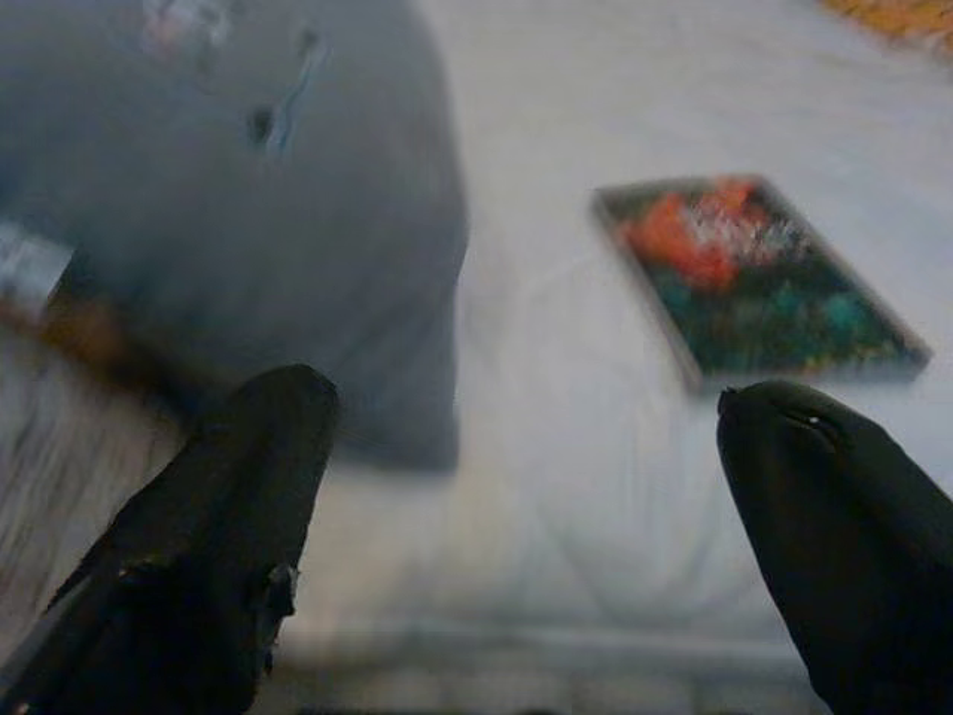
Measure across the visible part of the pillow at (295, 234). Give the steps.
Real span ≈ 16.3 cm
Endpoints: (42, 234), (465, 234)
Apparent span = 465 - 42 = 423 px
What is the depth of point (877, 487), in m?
0.068
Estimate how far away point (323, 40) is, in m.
0.250
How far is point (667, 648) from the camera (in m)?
0.313
